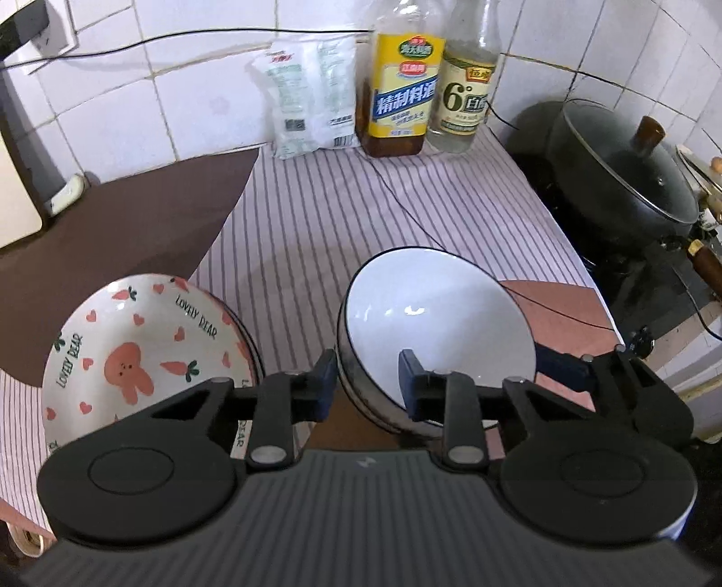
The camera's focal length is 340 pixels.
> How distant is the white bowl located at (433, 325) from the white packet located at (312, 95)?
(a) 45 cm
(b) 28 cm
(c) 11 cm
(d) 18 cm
(b)
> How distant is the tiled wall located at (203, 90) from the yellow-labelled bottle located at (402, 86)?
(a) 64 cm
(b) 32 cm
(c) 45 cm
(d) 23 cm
(d)
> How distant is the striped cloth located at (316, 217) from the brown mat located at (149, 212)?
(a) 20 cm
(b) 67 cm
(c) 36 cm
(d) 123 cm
(a)
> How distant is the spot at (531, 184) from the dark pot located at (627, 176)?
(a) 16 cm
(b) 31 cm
(a)
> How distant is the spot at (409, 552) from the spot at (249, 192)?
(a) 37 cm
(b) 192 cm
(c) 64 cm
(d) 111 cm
(a)
